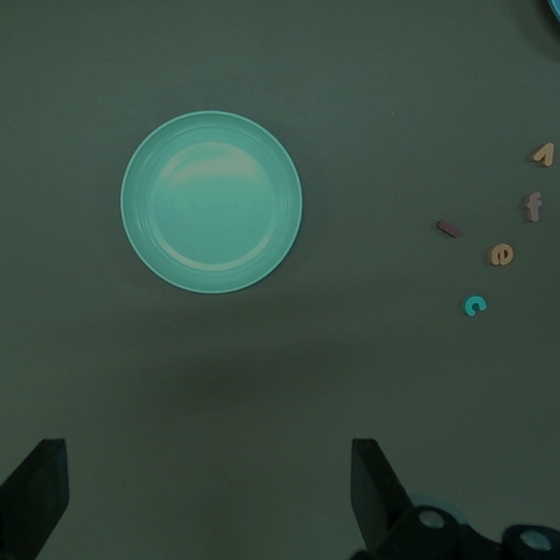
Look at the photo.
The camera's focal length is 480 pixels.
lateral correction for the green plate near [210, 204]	left
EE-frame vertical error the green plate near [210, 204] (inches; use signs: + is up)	3.9
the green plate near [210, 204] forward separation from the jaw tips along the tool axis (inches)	15.3
